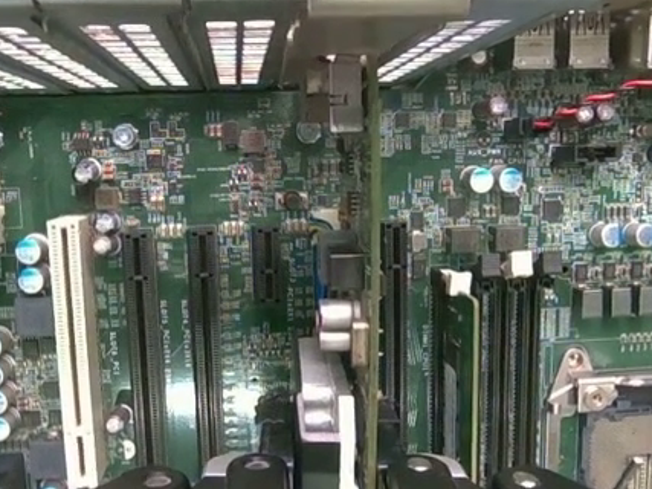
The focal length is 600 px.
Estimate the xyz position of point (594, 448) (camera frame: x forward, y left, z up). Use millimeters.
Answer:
(222, -96, -73)

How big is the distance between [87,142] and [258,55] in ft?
0.266

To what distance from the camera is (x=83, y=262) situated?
179 mm

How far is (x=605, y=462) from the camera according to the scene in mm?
223

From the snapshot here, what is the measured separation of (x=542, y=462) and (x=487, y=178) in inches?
4.14

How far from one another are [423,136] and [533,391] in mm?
97

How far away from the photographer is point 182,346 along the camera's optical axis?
19.7 centimetres

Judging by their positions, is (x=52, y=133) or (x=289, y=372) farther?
(x=289, y=372)

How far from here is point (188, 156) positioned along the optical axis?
0.190 metres

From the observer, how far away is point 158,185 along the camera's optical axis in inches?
7.45

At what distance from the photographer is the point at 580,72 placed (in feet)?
0.659

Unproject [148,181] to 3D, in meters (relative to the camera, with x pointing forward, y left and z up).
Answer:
(0.189, 0.057, 0.020)

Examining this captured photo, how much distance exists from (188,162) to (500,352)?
12.3 centimetres

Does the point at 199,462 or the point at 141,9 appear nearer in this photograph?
the point at 141,9

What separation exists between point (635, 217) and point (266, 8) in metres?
0.172

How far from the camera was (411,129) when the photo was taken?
19.8cm

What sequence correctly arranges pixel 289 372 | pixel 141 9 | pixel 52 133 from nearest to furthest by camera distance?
pixel 141 9 < pixel 52 133 < pixel 289 372

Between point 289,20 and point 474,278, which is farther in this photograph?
point 474,278

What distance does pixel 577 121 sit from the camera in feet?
0.636

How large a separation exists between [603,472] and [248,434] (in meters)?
0.130

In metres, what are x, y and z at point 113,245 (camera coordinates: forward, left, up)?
(0.184, 0.066, 0.000)

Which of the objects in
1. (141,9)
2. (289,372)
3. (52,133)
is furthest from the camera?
(289,372)

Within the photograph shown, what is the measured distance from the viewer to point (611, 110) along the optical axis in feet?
0.644
